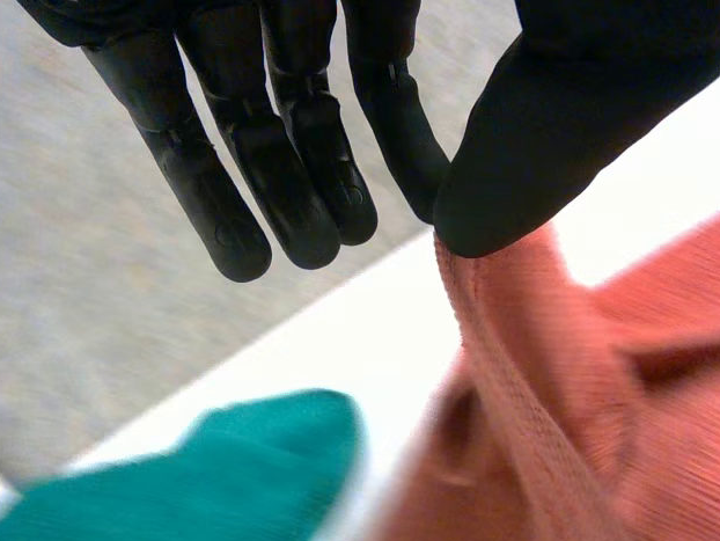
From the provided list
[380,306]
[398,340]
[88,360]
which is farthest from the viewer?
[88,360]

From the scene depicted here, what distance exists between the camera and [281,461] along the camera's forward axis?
240mm

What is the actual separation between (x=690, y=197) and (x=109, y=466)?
0.416m

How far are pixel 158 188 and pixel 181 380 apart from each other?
247mm

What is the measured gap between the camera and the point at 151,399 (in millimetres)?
585

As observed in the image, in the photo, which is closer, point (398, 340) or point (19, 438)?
point (398, 340)

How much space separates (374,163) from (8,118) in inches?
16.92

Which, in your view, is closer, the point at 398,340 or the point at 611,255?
the point at 611,255

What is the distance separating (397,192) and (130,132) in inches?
13.62

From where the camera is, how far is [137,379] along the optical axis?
1.893 feet

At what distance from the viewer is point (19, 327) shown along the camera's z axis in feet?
1.757

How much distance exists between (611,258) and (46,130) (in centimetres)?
59.1

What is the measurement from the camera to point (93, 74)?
0.525 metres

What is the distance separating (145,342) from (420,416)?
43.7cm

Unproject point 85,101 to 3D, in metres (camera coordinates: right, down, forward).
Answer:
(-0.318, -0.196, 0.526)

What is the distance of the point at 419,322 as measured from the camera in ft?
1.254

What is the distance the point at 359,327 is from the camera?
451mm

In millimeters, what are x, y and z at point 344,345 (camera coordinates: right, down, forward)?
(-15, 71, 428)

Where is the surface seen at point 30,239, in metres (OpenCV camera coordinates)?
(-0.383, -0.036, 0.528)

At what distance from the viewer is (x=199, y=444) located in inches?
9.72

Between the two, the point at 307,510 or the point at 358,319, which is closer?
the point at 307,510

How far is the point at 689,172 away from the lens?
1.208 feet

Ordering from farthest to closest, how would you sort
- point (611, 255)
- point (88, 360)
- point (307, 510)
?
point (88, 360)
point (611, 255)
point (307, 510)
